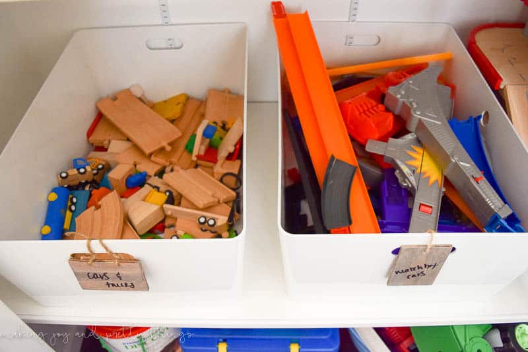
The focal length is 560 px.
The maximum extent of the wooden label tag at (108,272) is roughly 9 centimetres.
Comparing the wooden label tag at (108,272) with the orange plastic track piece at (390,64), the nearer to the camera is the wooden label tag.
The wooden toy train track piece at (138,122) has a depth from the camera of 92 centimetres.
The estimated distance from the orange plastic track piece at (390,64) to the wooden toy train track piece at (138,122) is 42 centimetres.
